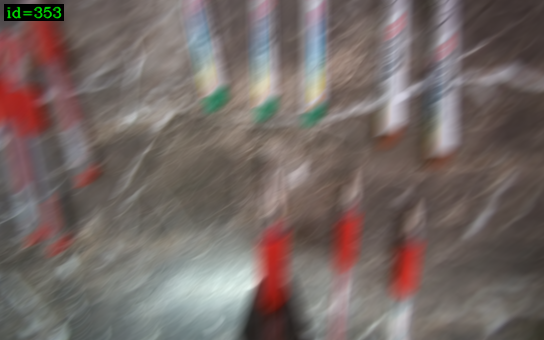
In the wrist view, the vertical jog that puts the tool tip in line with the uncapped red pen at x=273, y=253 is 32 millimetres up.
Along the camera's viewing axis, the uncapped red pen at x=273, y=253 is 68 millimetres out.
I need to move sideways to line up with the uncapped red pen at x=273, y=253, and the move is 2 millimetres to the right.
